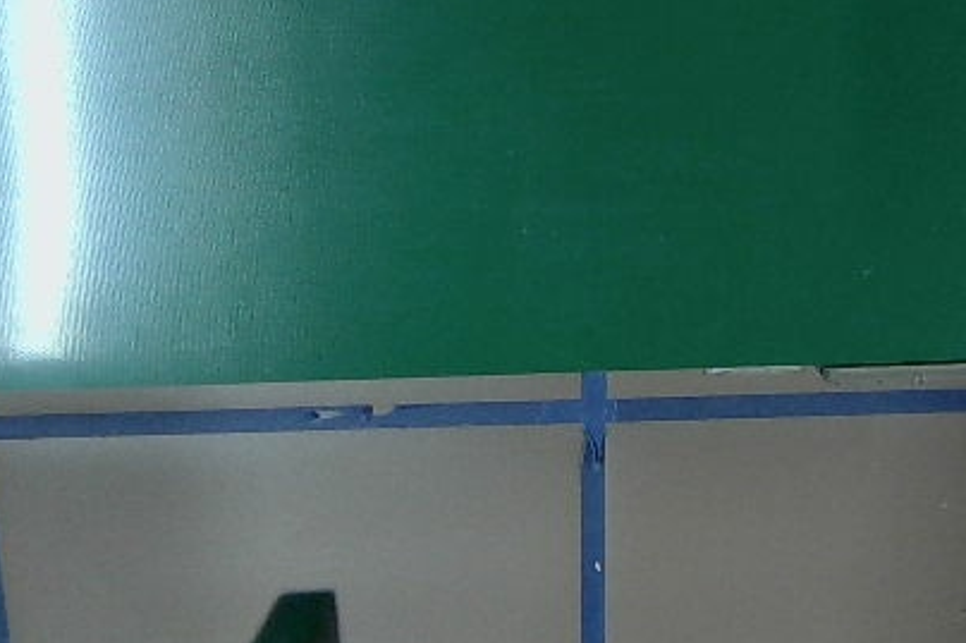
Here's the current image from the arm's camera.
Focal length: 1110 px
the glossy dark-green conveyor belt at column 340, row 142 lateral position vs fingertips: 8.9 cm left
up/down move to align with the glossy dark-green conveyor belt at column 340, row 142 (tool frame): 5.7 cm up
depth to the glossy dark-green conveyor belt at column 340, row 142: 34.6 cm
